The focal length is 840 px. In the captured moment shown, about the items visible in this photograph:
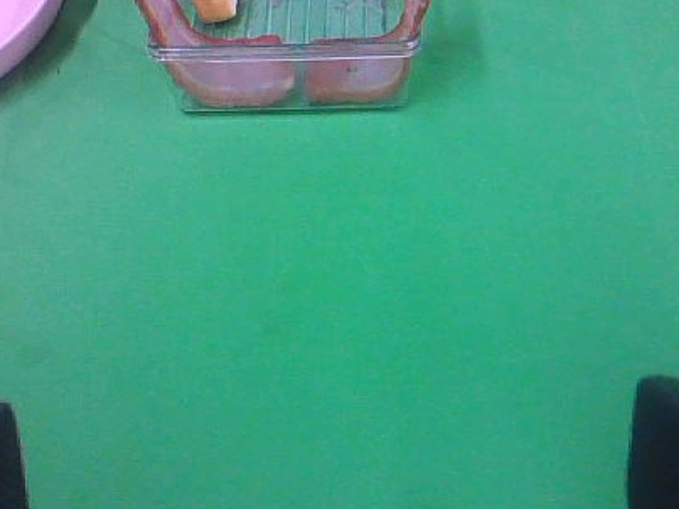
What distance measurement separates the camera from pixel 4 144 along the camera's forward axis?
43.1cm

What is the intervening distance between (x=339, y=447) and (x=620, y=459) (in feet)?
0.355

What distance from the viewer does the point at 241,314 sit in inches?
14.66

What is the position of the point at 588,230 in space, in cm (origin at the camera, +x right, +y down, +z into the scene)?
(11.3, -1.1, 38.9)

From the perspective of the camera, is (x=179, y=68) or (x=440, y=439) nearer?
(x=440, y=439)

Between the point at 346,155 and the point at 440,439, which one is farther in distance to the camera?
the point at 346,155

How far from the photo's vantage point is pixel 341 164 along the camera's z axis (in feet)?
1.361

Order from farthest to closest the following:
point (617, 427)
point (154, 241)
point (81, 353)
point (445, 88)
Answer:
point (445, 88) > point (154, 241) > point (81, 353) > point (617, 427)

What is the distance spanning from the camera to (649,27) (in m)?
0.455

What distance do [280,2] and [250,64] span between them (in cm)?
9.3

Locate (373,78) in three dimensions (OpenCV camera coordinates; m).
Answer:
(0.016, -0.086, 0.410)

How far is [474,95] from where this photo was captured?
43.6 cm

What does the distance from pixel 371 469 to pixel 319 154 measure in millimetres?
161

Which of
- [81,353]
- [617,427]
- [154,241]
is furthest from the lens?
[154,241]

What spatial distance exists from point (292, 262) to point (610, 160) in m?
0.161

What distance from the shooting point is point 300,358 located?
0.360 meters

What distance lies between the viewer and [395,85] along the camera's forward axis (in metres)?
0.416

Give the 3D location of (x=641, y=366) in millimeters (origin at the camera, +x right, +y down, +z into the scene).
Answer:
(123, 46, 352)

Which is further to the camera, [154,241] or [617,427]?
[154,241]

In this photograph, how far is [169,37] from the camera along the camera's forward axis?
1.308 feet

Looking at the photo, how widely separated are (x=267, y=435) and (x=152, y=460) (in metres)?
0.047

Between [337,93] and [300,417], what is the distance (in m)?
0.166

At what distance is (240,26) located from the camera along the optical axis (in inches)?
18.40
